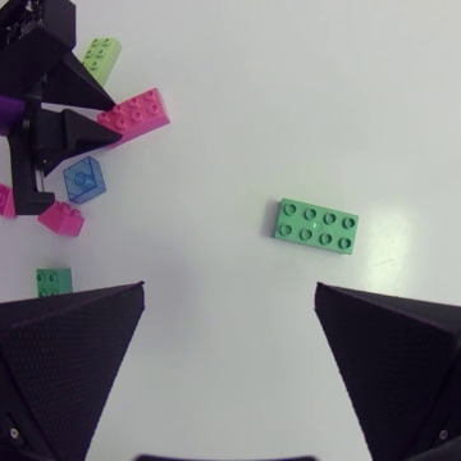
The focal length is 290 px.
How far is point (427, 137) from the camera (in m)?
0.235
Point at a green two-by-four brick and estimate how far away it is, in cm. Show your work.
Position in the image: (318, 224)
Endpoints: (311, 246), (321, 206)
Size in the image = √((321 − 311)² + (246 − 206)²) = 41 px
True size ≈ 3.1 cm
Depth = focal length × true size / size in the image = 290 × 3.1 / 41 = 21.9 cm
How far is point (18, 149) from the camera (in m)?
0.141
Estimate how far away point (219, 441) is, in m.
0.217
